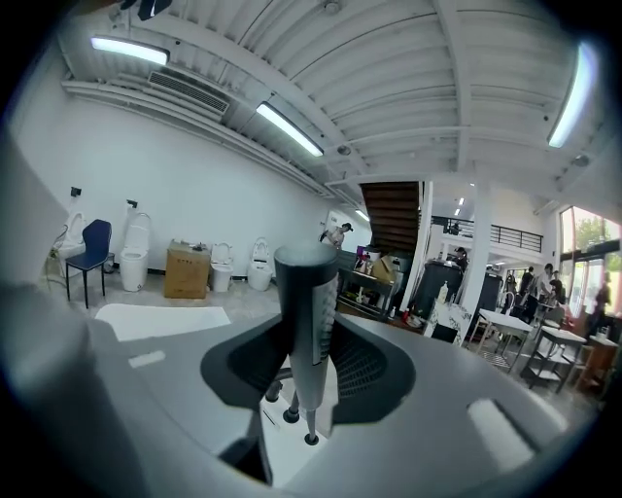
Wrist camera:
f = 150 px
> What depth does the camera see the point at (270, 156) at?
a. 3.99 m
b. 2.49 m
b
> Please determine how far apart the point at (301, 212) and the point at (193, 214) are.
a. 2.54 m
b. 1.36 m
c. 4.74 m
a
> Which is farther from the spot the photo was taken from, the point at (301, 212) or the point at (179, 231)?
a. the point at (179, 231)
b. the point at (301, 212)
b
